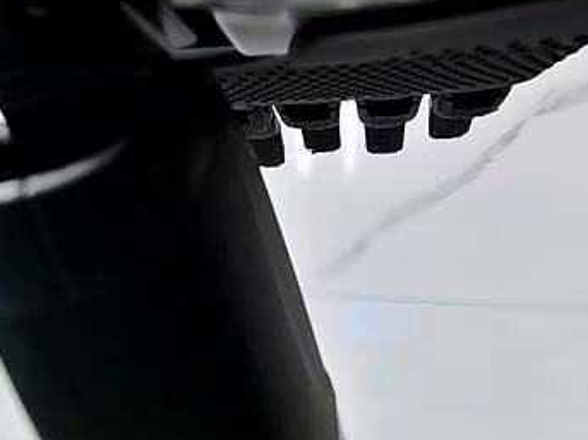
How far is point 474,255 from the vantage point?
16.70 inches

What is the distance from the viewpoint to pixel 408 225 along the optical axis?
1.468 ft

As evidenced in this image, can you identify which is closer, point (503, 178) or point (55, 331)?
point (55, 331)

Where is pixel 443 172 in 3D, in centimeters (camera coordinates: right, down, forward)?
(12.7, -4.1, 43.6)

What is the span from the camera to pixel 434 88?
82 mm

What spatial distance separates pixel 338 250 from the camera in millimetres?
474

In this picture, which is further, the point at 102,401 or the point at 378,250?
the point at 378,250

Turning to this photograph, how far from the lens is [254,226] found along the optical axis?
0.06 meters

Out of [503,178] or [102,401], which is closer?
[102,401]

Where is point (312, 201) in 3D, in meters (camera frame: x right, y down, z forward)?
(0.018, -0.017, 0.486)

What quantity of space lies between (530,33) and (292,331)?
1.79 inches

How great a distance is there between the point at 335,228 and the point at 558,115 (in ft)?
0.68

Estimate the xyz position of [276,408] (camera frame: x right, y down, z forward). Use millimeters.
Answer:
(-2, 23, 62)

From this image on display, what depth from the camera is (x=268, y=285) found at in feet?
0.20

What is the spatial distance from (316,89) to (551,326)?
0.39 metres

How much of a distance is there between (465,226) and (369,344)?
5.37 inches

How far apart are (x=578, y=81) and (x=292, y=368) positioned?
416 mm

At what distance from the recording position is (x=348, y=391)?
18.40 inches

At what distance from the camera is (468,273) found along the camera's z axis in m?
0.42

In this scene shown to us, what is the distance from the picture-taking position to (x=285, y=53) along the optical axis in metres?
0.06

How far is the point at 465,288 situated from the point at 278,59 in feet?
1.30
